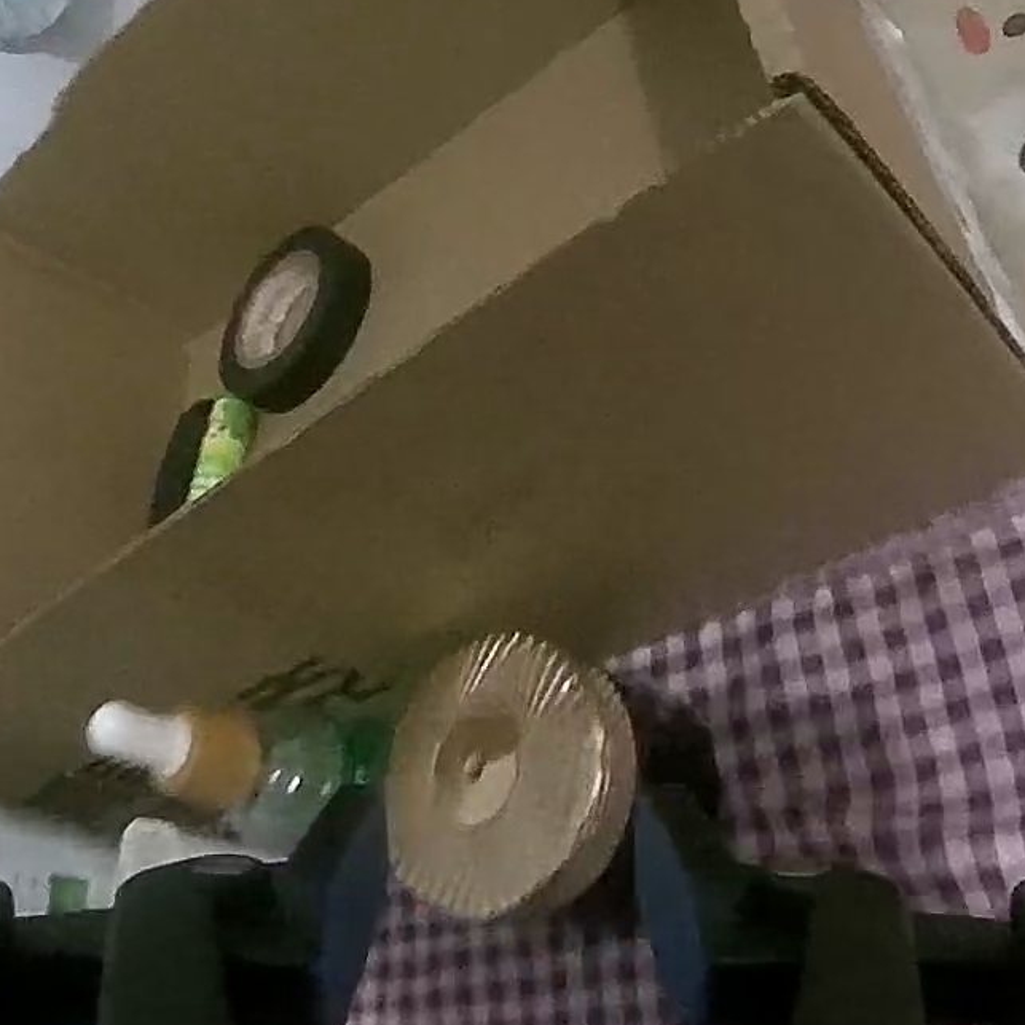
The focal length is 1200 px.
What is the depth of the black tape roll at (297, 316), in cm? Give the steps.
Physical size ≈ 5.8 cm
Edge pixels: (250, 400), (340, 238)
Size in pixels = √((340 − 250)² + (400 − 238)²) = 185 px
Distance from the camera = focal length × physical size / size in pixels = 1200 × 5.8 / 185 = 37.6 cm
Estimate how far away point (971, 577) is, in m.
0.20
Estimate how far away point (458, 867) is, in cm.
16.4
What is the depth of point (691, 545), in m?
0.21
